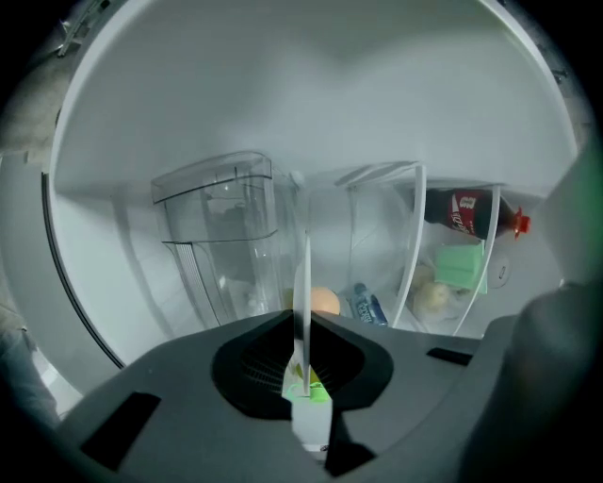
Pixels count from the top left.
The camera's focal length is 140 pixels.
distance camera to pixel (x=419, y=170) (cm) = 12.1
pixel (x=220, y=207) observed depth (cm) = 11.3
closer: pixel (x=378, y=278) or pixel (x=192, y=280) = pixel (x=192, y=280)
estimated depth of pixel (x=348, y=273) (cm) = 47.0
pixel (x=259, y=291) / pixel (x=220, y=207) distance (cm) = 9.3
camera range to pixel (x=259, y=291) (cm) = 14.3
